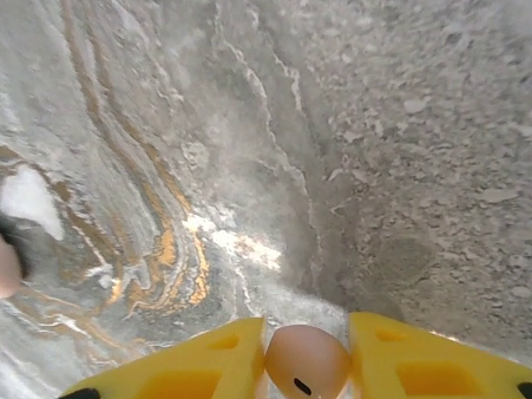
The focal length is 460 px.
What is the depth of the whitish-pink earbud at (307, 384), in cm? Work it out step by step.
Real size ≈ 1.3 cm
Endpoints: (275, 384), (346, 384)
Size in the image = 346 - 275 = 71 px
Depth = focal length · real size / size in the image = 460 · 1.3 / 71 = 8.4 cm
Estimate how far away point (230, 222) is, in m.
0.105
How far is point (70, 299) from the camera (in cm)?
12.8
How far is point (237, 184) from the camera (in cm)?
10.2
